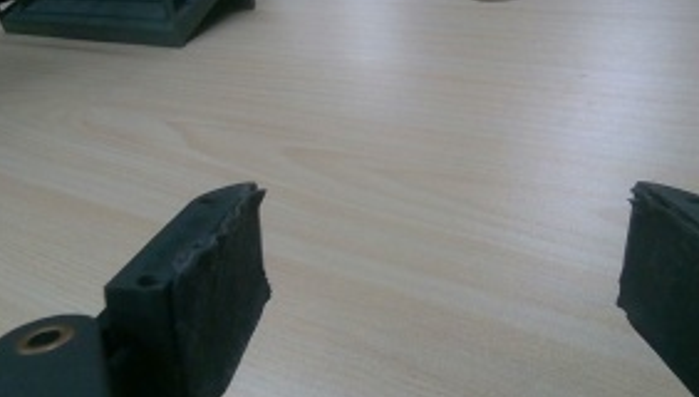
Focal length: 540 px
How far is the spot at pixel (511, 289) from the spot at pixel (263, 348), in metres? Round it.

0.08

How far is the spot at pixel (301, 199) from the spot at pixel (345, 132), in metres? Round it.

0.06

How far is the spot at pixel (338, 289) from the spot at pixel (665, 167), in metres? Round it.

0.15

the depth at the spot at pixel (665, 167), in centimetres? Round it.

22

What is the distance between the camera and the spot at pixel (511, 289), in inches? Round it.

7

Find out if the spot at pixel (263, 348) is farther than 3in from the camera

yes

